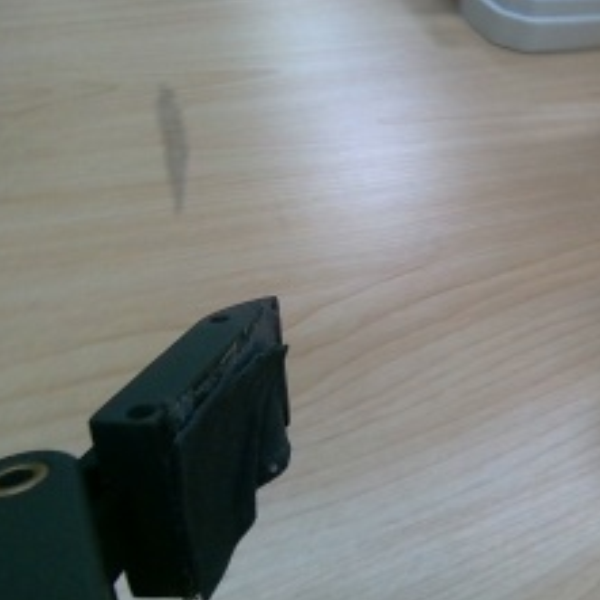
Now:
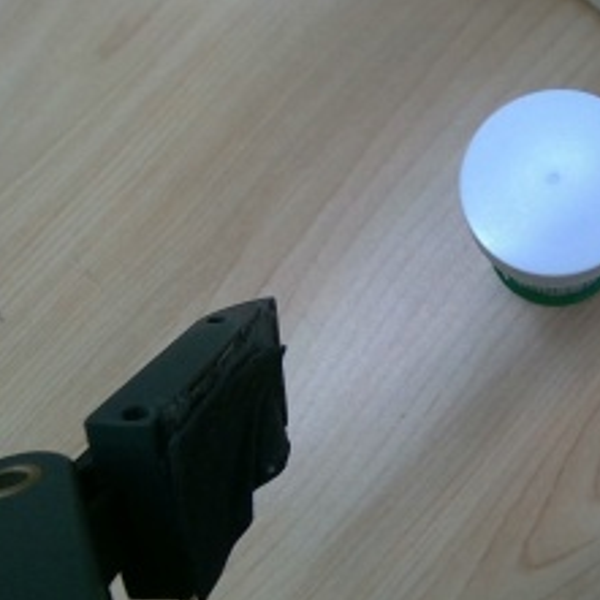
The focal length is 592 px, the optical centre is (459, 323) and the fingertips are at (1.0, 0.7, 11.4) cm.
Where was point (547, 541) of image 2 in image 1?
out of view
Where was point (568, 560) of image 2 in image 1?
out of view
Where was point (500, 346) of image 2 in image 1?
out of view
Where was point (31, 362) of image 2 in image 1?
[180, 250]
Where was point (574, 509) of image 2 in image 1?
out of view
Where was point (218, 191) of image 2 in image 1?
[427, 223]
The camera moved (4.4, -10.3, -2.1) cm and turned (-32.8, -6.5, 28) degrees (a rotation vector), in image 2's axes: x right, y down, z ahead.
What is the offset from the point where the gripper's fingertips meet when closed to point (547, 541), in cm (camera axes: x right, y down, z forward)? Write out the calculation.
In image 1: out of view, so can't triangulate
Depth by eye ~ 16.6 cm
Right of the camera = (x - centre x) * depth / focal length = (547 - 459) * 16.6 / 592 = 2.5 cm
Down from the camera = (y - centre y) * depth / focal length = (541 - 323) * 16.6 / 592 = 6.1 cm
From the fingertips = (right, down, depth) - fingertips = (2.5, 6.1, 16.6) - (1.0, 0.7, 11.4) = (1.5, 5.4, 5.2) cm
Between the fingers? no
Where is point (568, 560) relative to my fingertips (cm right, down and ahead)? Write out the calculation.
In image 1: out of view, so can't triangulate
Depth by eye ~ 16.4 cm
Right of the camera = (x - centre x) * depth / focal length = (568 - 459) * 16.4 / 592 = 3.0 cm
Down from the camera = (y - centre y) * depth / focal length = (560 - 323) * 16.4 / 592 = 6.6 cm
From the fingertips = (right, down, depth) - fingertips = (3.0, 6.6, 16.4) - (1.0, 0.7, 11.4) = (2.0, 5.9, 5.0) cm
Between the fingers? no
